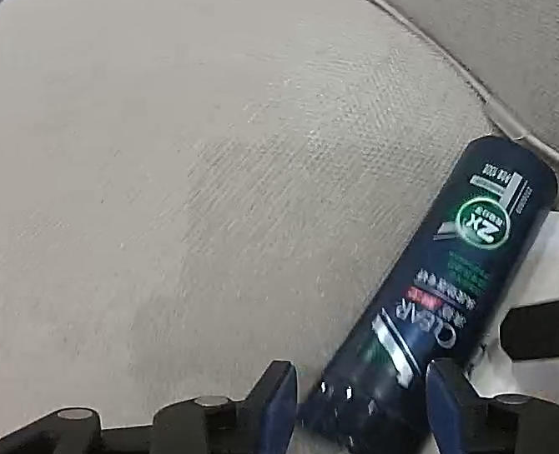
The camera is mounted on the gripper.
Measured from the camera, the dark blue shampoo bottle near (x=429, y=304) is 18.2 cm away.
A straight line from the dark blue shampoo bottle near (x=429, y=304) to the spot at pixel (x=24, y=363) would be 13.3 cm long.
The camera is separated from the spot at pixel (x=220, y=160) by 22.8 cm.
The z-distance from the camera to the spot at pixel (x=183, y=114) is 23.3 cm.
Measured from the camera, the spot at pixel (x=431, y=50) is 26.2 cm away.
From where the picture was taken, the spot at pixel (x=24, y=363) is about 19.3 cm away.
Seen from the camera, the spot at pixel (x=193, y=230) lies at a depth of 21.8 cm.
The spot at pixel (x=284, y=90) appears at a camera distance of 24.2 cm.
